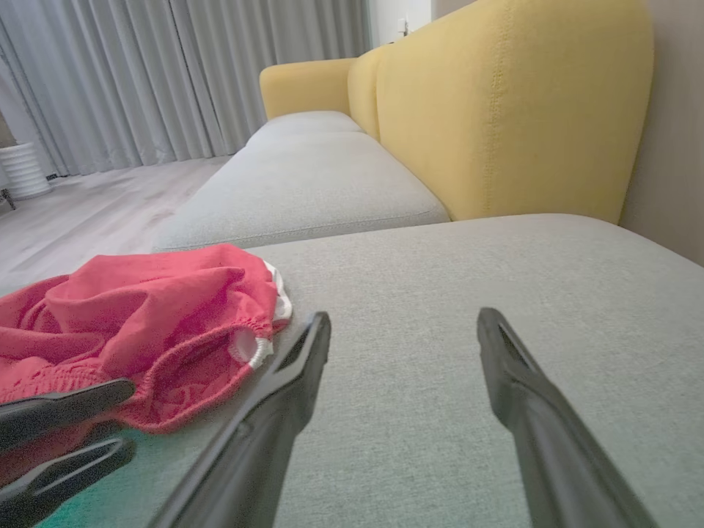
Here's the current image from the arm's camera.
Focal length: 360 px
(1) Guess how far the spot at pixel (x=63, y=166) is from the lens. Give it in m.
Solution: Roughly 3.567 m.
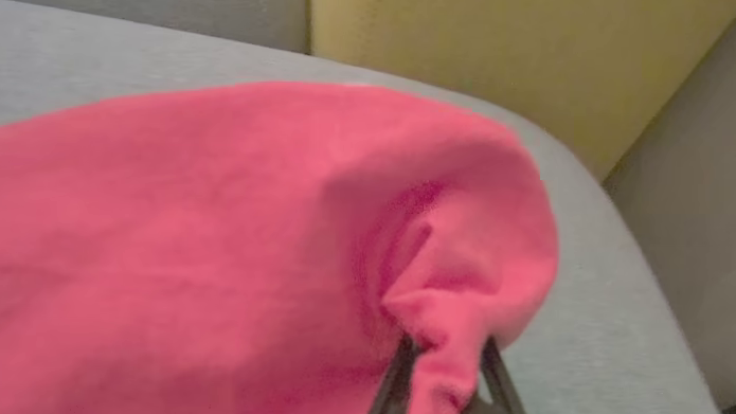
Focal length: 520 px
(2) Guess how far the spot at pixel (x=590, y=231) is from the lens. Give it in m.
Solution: Roughly 0.266 m.
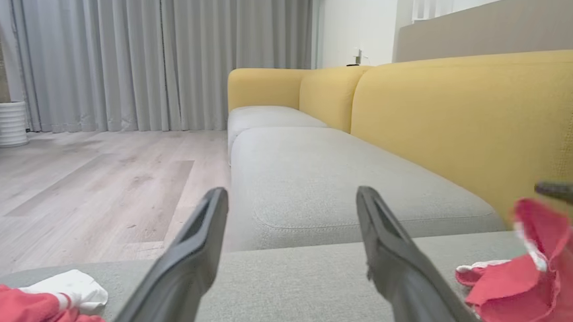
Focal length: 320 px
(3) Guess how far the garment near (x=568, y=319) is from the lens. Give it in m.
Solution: Roughly 0.227 m.
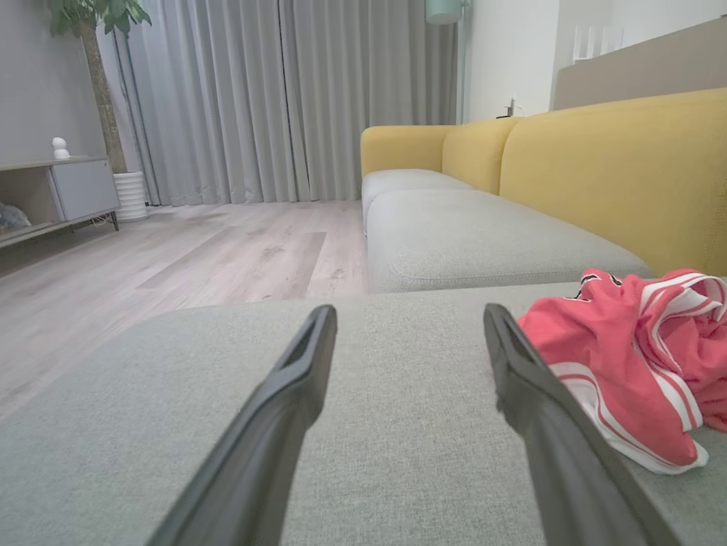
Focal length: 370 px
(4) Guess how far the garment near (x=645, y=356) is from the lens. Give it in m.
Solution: Roughly 0.214 m.
